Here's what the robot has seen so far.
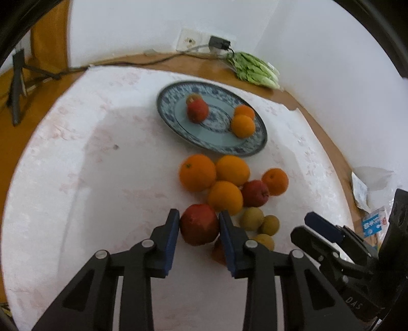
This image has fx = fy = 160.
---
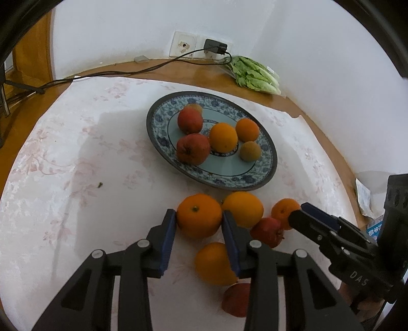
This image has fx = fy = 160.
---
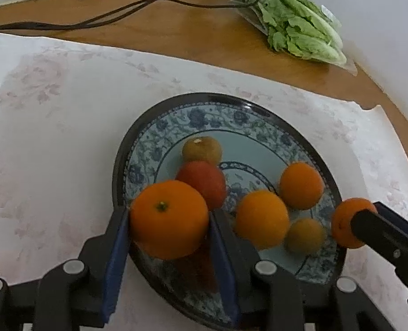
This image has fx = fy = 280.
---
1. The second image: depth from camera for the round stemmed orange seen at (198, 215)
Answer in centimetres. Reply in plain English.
The round stemmed orange seen at (198, 215) sits about 10.7 cm away.
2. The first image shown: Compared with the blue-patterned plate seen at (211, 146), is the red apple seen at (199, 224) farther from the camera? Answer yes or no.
No
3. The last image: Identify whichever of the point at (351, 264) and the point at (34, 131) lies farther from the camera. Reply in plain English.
That's the point at (351, 264).
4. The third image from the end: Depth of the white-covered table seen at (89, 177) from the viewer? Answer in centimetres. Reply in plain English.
I'd say 13.0 cm.
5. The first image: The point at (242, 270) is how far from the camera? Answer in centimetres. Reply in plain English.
Estimated at 6.4 cm.
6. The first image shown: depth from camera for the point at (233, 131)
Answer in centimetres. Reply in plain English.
Depth: 21.4 cm.
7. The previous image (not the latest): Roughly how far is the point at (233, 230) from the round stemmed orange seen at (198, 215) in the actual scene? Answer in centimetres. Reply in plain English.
About 2.7 cm, straight-line.
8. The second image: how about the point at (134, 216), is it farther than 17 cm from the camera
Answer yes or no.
No
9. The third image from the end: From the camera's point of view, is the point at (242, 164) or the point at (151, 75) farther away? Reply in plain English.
The point at (151, 75) is more distant.
